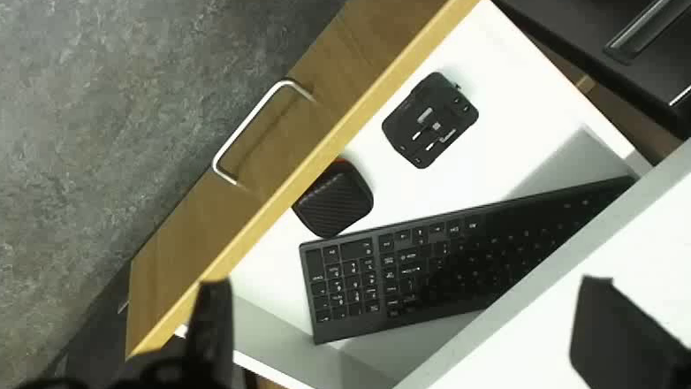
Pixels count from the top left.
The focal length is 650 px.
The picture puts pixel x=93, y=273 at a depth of 147 centimeters.
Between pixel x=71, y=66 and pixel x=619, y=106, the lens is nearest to pixel x=619, y=106.
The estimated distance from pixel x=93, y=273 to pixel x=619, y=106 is 121 centimeters.
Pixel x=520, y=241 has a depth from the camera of 71 centimeters.
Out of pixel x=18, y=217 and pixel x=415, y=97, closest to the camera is pixel x=415, y=97.
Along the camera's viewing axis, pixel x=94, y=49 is 122 centimeters out.
